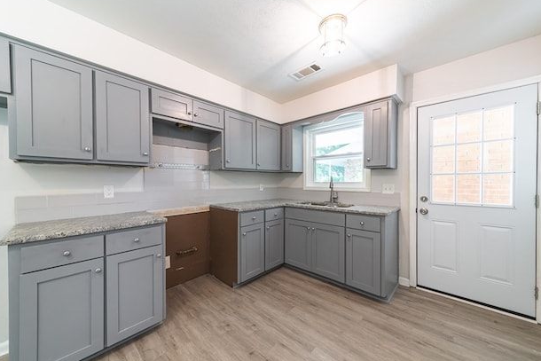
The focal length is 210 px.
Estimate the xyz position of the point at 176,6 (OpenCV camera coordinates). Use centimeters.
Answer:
(-71, -131, 155)

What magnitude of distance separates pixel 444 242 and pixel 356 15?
7.95ft

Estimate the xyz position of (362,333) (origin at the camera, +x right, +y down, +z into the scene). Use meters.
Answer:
(0.76, 1.27, 1.69)

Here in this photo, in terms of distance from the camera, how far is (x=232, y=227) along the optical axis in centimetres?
240

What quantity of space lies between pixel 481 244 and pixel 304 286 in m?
1.85

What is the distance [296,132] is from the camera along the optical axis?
11.1 feet

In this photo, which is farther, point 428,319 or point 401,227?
point 401,227

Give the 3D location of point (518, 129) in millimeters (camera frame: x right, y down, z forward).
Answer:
(2265, -469, 1924)

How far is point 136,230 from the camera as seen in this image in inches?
61.8

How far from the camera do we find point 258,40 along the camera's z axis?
192cm

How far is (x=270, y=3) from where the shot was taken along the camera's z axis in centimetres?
153

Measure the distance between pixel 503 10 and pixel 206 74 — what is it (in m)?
2.66

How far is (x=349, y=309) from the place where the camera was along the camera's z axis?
200cm

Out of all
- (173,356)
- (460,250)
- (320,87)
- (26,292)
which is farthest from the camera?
(320,87)

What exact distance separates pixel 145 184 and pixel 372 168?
8.70 ft

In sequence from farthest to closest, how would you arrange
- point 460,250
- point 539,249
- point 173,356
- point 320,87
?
1. point 320,87
2. point 460,250
3. point 539,249
4. point 173,356

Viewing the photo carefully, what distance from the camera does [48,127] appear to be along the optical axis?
57.0 inches

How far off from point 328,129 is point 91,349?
136 inches

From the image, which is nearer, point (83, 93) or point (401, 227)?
point (83, 93)

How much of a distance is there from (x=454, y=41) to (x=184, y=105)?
267cm

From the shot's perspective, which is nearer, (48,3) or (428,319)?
(48,3)

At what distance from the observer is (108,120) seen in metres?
1.70

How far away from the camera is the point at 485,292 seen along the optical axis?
2.05 meters
